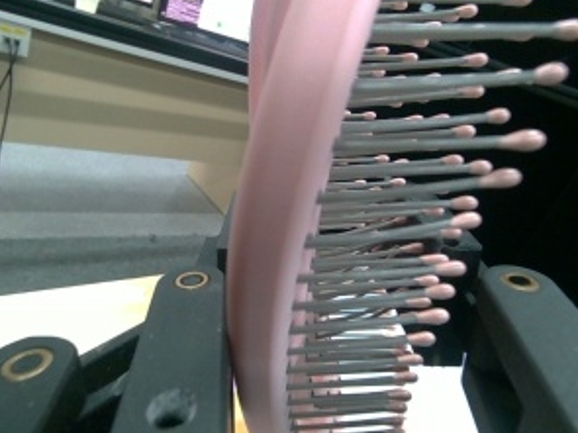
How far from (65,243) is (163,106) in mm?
591

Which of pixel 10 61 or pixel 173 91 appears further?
pixel 173 91

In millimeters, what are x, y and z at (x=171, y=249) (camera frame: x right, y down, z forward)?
(-463, 131, 1670)

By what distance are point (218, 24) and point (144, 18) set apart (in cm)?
31.0

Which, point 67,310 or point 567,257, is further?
point 567,257

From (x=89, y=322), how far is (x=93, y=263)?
1.189m

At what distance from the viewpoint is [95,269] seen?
1419mm

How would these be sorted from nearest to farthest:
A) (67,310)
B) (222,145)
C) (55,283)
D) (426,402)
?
1. (67,310)
2. (426,402)
3. (55,283)
4. (222,145)

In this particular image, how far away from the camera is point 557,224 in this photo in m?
1.025

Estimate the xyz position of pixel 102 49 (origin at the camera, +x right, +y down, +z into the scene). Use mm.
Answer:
(-572, -511, 1286)

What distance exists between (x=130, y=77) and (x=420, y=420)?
1339 millimetres

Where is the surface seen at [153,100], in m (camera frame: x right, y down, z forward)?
(-0.471, -0.402, 1.466)

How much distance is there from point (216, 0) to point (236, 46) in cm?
19.1

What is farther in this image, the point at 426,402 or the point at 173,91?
the point at 173,91

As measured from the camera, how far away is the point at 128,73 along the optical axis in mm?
1366

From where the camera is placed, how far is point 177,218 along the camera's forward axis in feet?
6.179

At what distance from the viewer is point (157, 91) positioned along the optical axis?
1.455 metres

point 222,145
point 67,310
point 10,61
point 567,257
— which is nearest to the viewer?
point 67,310

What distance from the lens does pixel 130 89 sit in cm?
139.7

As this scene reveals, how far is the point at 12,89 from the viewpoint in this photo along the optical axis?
3.947 ft

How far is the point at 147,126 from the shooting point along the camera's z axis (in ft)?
4.929

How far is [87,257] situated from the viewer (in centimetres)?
145.5

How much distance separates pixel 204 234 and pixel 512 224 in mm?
1206
